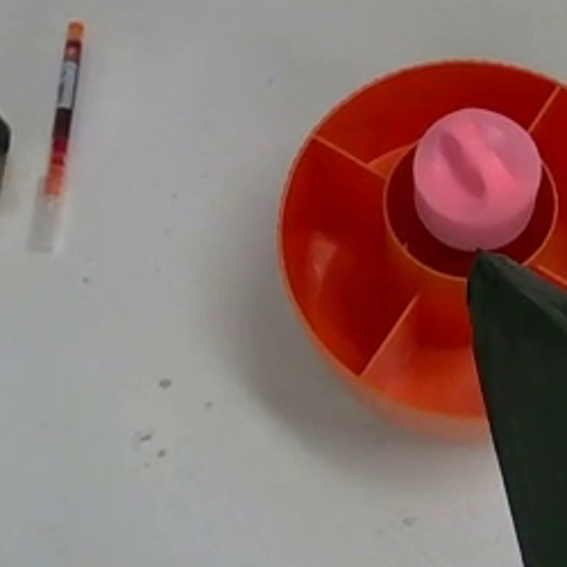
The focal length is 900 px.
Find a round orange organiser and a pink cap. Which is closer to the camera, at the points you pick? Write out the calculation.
Round orange organiser: at (343, 264), depth ≈ 40.4 cm
Pink cap: at (475, 166), depth ≈ 28.8 cm
Compare the depths: 28.8 < 40.4
Answer: pink cap
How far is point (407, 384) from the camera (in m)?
0.386
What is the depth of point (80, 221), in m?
0.479
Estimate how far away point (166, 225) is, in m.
0.470
